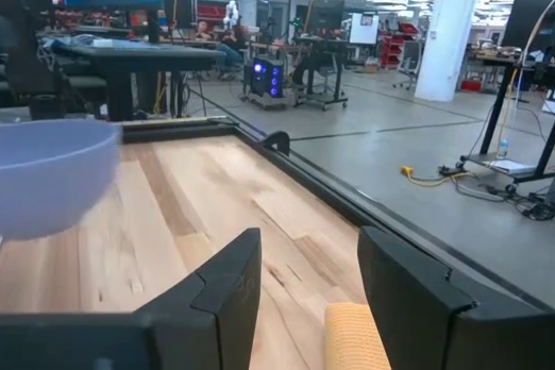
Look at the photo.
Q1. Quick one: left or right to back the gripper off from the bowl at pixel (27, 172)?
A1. Right.

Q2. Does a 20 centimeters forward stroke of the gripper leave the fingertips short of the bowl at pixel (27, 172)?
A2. Nope.

